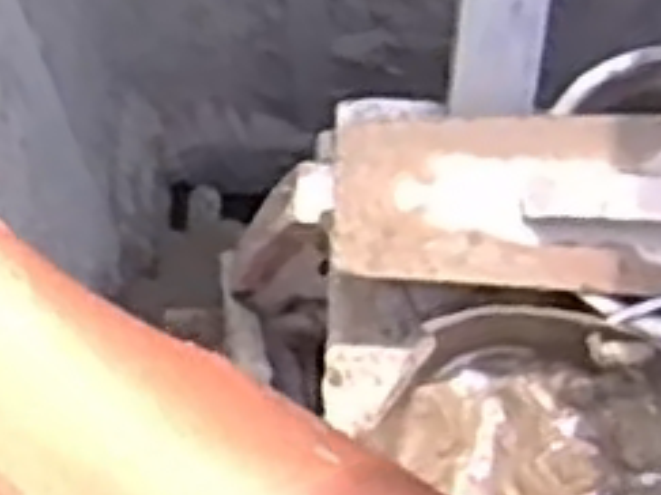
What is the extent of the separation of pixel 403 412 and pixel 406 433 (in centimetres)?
2.0

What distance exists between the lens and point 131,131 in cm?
289.1

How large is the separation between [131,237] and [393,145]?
1.70 meters

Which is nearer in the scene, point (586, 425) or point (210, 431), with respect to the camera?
point (210, 431)

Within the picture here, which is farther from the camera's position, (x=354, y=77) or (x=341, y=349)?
(x=354, y=77)

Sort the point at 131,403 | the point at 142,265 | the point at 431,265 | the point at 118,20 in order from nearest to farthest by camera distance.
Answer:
the point at 131,403
the point at 431,265
the point at 118,20
the point at 142,265

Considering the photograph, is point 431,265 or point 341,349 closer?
point 431,265

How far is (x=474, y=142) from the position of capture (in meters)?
1.28

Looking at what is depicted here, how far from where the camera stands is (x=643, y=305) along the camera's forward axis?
1313 millimetres

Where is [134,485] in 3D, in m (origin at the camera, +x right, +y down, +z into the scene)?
(-0.052, 0.063, 0.411)

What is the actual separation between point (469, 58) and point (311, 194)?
20.9 cm

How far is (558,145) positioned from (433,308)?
22.8cm

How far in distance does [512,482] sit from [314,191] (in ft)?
1.07

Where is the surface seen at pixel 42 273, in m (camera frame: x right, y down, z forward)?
(-0.079, 0.007, 0.420)

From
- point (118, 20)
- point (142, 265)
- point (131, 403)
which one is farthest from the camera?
point (142, 265)

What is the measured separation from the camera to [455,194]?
1287mm

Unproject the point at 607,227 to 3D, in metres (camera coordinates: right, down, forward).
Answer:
(0.235, -0.017, 1.296)

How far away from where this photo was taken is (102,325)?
16.54 inches

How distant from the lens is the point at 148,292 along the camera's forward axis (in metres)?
2.88

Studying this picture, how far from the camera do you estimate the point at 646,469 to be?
135.7 centimetres

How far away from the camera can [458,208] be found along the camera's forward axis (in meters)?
1.29

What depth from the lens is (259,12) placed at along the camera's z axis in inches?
102.36

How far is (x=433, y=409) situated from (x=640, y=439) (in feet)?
0.61
